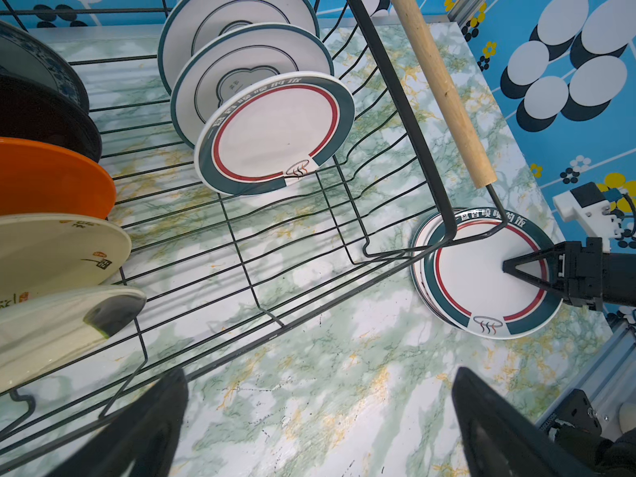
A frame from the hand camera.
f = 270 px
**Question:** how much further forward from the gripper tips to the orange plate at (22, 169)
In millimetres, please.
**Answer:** Approx. 141 millimetres

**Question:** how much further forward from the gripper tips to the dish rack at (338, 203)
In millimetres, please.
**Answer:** Approx. 317 millimetres

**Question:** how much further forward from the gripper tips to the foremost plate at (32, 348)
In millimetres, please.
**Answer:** Approx. 102 millimetres

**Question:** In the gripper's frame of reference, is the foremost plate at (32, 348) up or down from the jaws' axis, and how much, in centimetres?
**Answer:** Down: 10.0 centimetres

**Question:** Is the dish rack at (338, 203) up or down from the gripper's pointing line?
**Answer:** Down

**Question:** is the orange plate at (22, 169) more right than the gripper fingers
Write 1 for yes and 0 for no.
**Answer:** 0

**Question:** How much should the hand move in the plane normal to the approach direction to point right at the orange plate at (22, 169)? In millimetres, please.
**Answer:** Left: 220 millimetres, up: 31 millimetres

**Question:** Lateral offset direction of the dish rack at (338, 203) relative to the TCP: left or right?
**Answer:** Right

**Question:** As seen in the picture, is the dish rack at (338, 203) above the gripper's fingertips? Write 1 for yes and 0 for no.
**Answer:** 1

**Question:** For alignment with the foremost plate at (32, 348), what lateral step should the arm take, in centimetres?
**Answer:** Left: 23.7 centimetres

